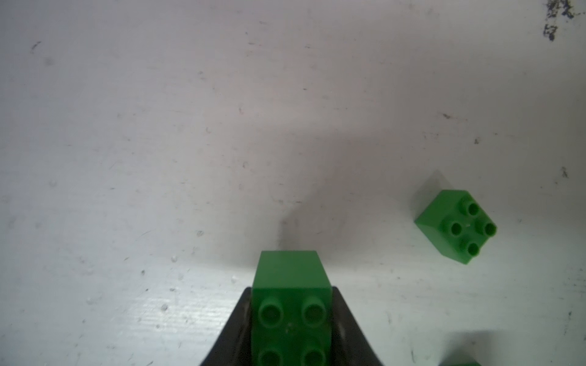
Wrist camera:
Prompt: Length of the straight line joining pixel (x=291, y=326) and the green lego cube at (x=292, y=310)?
Response: 0.6 centimeters

Prompt: Length of the straight line joining the loose green cube at (x=457, y=227) and pixel (x=257, y=275)?
Response: 12.4 centimeters

Prompt: Length of the straight line joining pixel (x=488, y=76) and pixel (x=379, y=39)?
Response: 8.8 centimeters

Prompt: Length of the straight line joining pixel (x=132, y=180) and pixel (x=523, y=138)?
Response: 27.8 centimeters

Prompt: does the green lego cube at (x=292, y=310) sit further than 5 centimeters away from the lens
Answer yes or no.
Response: yes

Prompt: Could you figure out which of the loose green cube at (x=457, y=227) and pixel (x=257, y=275) is farther away?
Response: the loose green cube at (x=457, y=227)

Prompt: Which of pixel (x=291, y=326) or pixel (x=379, y=39) is the shorter distance from the camera?
Response: pixel (x=291, y=326)

